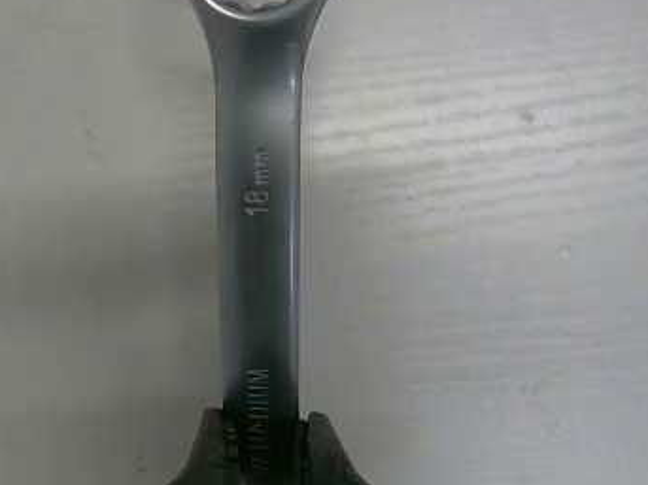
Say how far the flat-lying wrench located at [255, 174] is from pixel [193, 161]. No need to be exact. 5 cm
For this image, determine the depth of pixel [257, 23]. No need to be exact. 12 cm
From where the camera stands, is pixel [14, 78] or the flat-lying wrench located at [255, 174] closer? the flat-lying wrench located at [255, 174]
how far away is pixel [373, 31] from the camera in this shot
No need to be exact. 17 cm
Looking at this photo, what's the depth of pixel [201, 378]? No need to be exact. 17 cm
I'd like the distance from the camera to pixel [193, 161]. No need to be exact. 17 cm
